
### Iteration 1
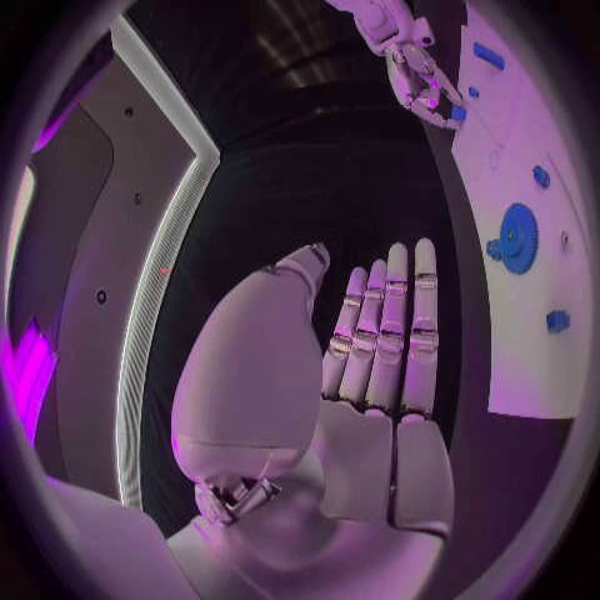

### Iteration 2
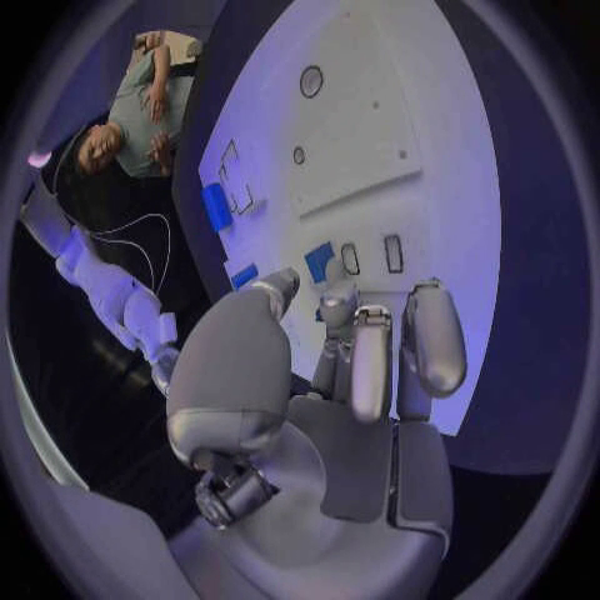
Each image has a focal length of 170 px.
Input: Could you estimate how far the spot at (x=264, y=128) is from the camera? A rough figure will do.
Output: I'd say 13 cm.
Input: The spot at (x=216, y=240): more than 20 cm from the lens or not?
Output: Yes
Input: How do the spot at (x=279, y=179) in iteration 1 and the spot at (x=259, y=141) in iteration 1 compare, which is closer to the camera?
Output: The closer one is the spot at (x=279, y=179) in iteration 1.
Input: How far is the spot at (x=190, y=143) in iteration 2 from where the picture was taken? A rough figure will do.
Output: The depth is 24 cm.
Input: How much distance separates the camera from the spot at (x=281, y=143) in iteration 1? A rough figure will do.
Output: Around 106 cm.
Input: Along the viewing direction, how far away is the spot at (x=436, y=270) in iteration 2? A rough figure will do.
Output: 10 cm from the camera.
